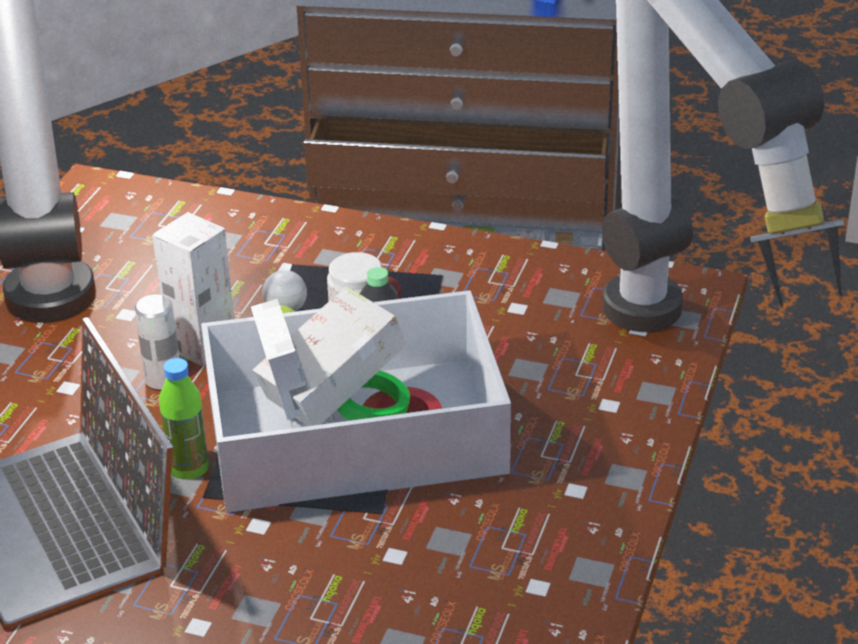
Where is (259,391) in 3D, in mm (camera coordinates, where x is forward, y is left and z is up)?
(2469, 241, -98)

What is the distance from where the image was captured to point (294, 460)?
7.342ft

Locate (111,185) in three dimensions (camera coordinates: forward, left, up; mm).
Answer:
(2935, 536, 230)

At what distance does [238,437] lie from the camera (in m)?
2.204

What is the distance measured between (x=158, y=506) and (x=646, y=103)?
863 mm

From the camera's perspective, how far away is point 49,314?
2605 millimetres

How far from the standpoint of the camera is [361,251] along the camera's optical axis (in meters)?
2.760

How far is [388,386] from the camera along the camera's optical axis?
7.774ft

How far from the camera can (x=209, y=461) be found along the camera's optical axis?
235.1 cm

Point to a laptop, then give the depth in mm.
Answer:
[85,500], 2273 mm

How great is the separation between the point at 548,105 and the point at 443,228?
1247 mm

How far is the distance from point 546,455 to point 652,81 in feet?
1.744

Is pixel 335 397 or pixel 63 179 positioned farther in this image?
pixel 63 179

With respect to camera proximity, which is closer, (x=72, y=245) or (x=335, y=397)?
(x=335, y=397)

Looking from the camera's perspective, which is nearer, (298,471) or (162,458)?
(162,458)

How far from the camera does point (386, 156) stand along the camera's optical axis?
400.7 centimetres

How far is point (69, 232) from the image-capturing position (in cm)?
255.2

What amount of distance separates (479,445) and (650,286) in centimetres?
42.9
